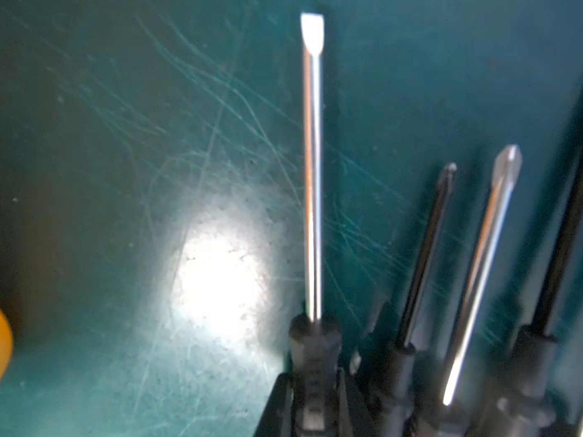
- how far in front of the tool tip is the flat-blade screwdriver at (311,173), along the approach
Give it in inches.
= 0.4
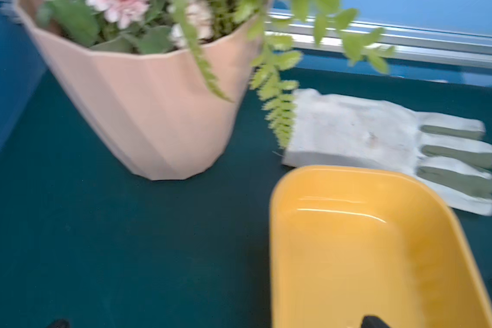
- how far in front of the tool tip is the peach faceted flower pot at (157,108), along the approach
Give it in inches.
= 5.4
